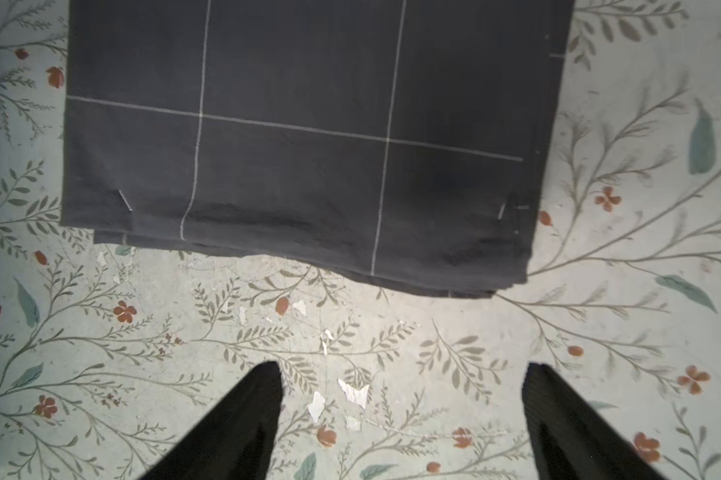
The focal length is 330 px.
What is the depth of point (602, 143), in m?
0.168
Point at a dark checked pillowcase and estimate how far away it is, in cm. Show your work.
Position in the image: (317, 60)
Edges: (68, 83), (555, 103)
Size in the image = sqrt((555 - 68)^2 + (103 - 83)^2) = 487 px
True size: about 23.6 cm
Distance = focal length * true size / size in the image = 330 * 23.6 / 487 = 16.0 cm
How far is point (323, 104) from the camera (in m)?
0.157
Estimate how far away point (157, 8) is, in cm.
15.7
